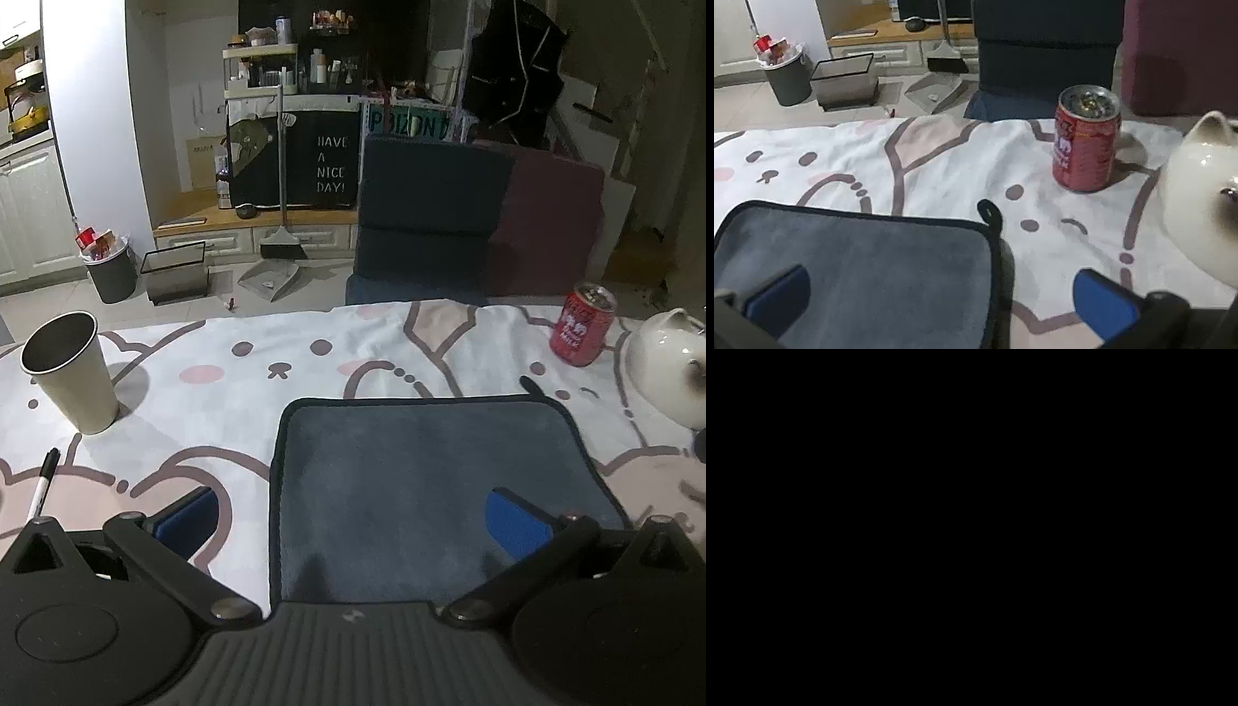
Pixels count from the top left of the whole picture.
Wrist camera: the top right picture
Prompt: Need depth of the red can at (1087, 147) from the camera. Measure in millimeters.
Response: Roughly 356 millimeters.

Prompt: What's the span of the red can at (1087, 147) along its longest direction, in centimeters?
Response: Roughly 10.7 centimeters.

